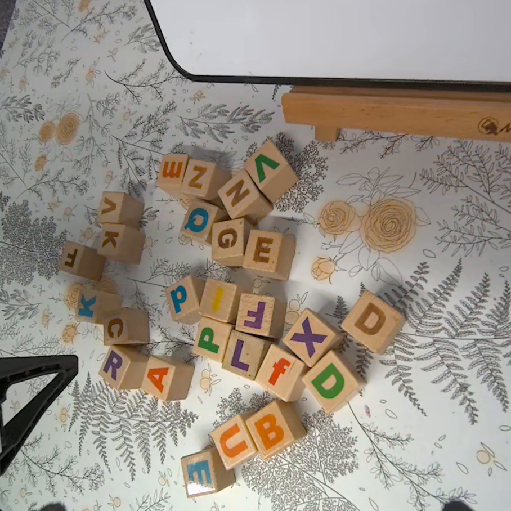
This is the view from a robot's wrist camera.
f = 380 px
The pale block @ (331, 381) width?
31 millimeters
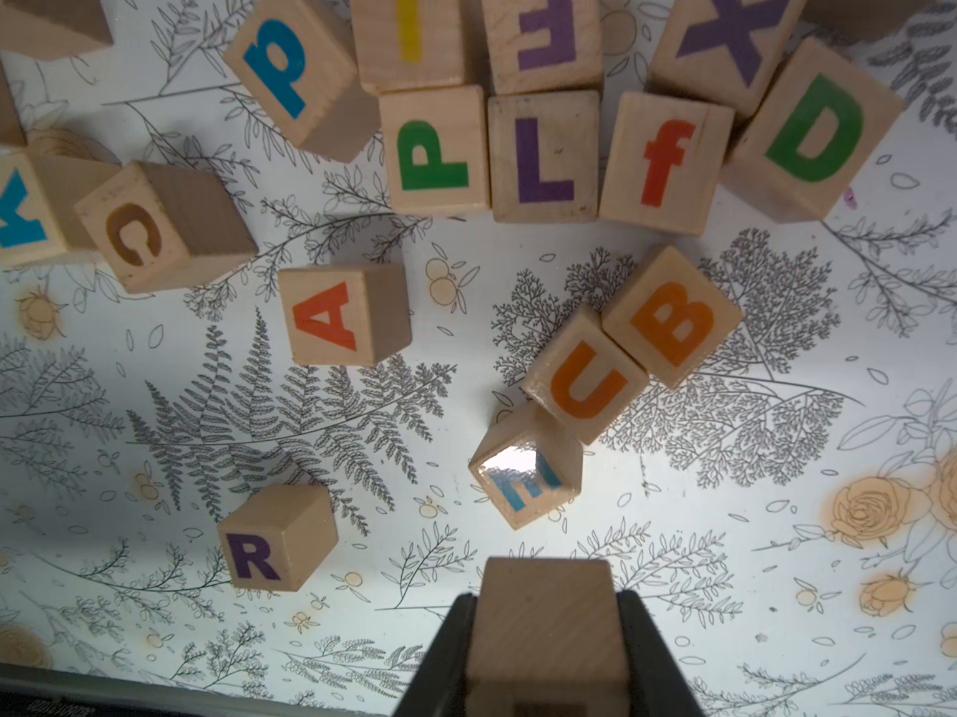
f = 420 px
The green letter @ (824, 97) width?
18 millimeters
